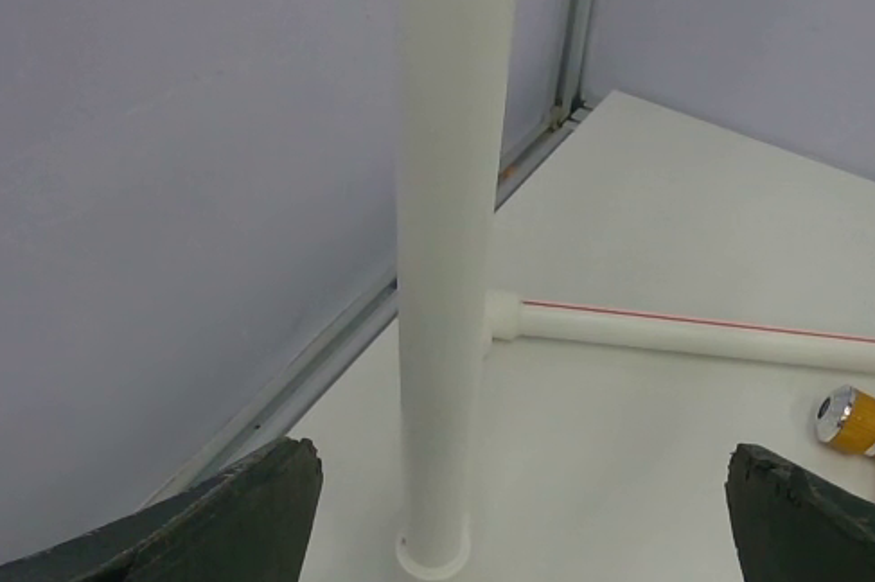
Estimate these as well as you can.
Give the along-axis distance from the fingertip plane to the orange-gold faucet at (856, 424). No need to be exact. 0.16 metres
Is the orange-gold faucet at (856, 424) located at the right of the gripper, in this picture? Yes
